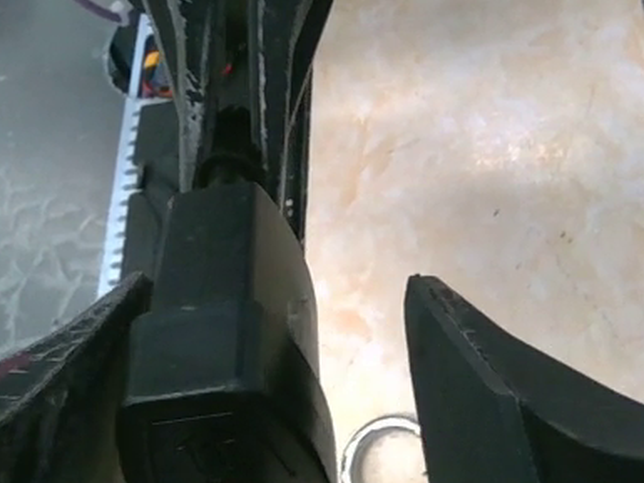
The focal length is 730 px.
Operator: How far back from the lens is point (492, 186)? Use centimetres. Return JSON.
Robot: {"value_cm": 39.3}
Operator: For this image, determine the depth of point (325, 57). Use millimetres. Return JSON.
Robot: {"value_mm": 457}
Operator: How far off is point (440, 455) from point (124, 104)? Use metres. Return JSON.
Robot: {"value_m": 0.432}
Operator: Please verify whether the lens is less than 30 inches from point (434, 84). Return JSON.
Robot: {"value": true}
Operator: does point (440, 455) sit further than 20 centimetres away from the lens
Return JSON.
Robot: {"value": false}
